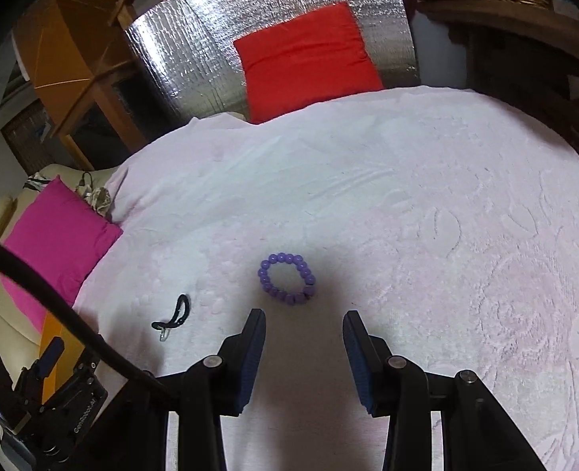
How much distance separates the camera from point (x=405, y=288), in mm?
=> 179 millimeters
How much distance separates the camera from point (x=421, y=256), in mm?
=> 190 millimeters
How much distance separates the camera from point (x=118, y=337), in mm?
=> 269 millimeters
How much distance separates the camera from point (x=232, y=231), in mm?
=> 302 millimeters
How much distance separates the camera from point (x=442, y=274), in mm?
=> 173 millimeters
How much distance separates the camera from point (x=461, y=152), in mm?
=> 255 millimeters
